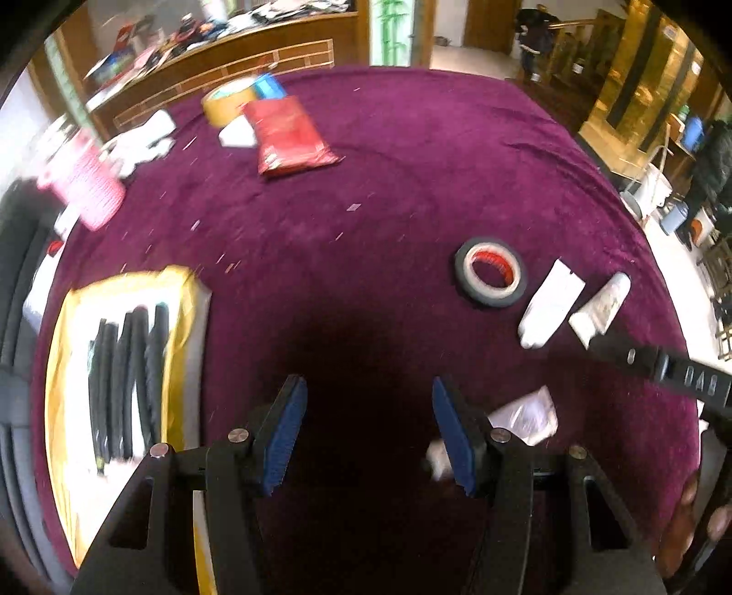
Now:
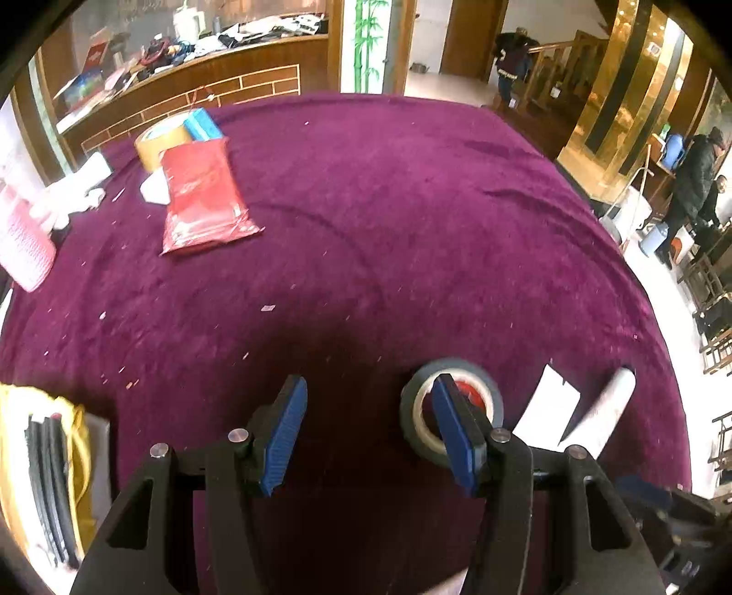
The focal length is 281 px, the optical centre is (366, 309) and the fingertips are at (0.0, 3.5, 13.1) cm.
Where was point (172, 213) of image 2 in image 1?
[266, 145]
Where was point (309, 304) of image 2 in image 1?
[383, 206]
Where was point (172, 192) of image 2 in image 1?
[261, 132]
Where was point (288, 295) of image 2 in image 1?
[366, 200]
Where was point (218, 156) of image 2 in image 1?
[297, 107]
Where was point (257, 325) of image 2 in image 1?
[345, 219]
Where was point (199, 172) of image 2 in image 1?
[283, 117]
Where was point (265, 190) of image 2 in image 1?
[333, 135]
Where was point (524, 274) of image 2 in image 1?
[538, 201]
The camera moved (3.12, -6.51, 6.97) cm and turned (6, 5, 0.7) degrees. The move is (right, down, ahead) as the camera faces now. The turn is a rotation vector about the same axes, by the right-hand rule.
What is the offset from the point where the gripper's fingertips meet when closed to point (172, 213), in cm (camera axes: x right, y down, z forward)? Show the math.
In image 1: (266, 145)
Lens distortion: too large to triangulate
Depth ≈ 18.0 cm
Right of the camera ≈ -15.9 cm
Down from the camera ≈ -7.8 cm
Offset = (right, down, depth) - fingertips = (-15.9, -7.8, 18.0) - (0.0, 3.5, 13.1) = (-15.9, -11.3, 4.9) cm
Between the fingers? no
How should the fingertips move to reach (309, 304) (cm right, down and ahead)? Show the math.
In image 1: (383, 206)
Lens distortion: too large to triangulate
Depth ≈ 18.3 cm
Right of the camera = (x - centre x) · depth / focal length = (309 - 366) · 18.3 / 281 = -3.7 cm
Down from the camera = (y - centre y) · depth / focal length = (304 - 309) · 18.3 / 281 = -0.3 cm
Offset = (right, down, depth) - fingertips = (-3.7, -0.3, 18.3) - (0.0, 3.5, 13.1) = (-3.7, -3.8, 5.2) cm
Between the fingers? no
